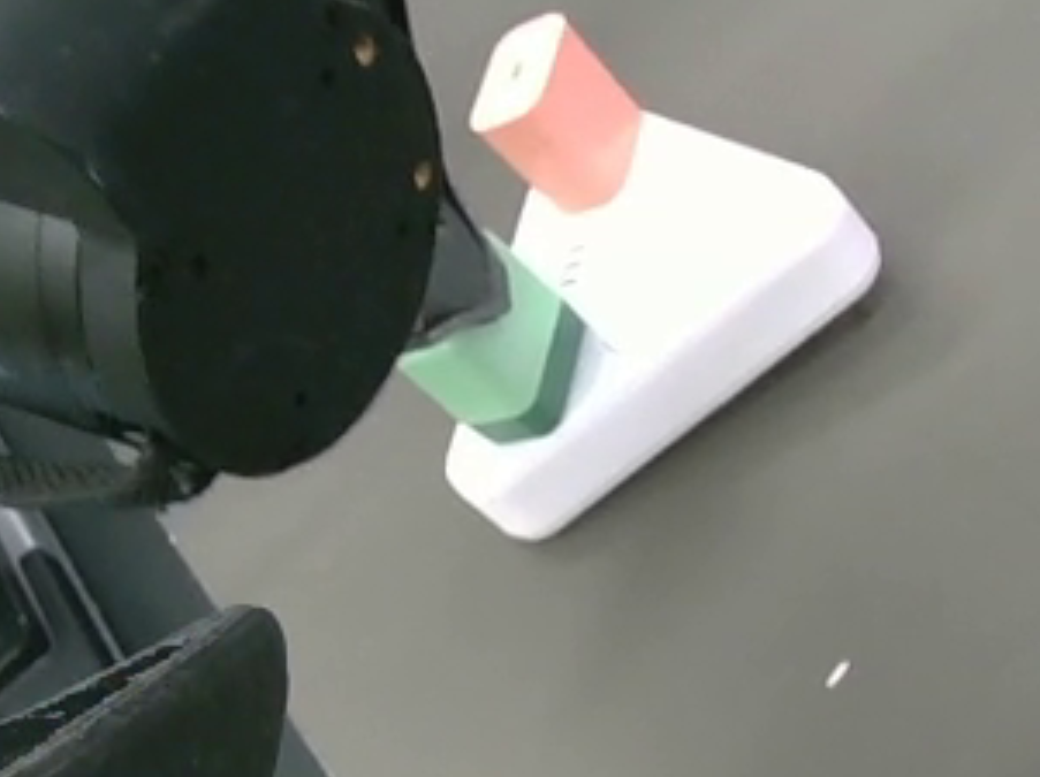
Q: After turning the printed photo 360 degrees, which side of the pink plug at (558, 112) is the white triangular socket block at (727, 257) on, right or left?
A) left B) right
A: B
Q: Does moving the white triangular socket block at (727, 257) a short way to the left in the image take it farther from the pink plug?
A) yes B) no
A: B
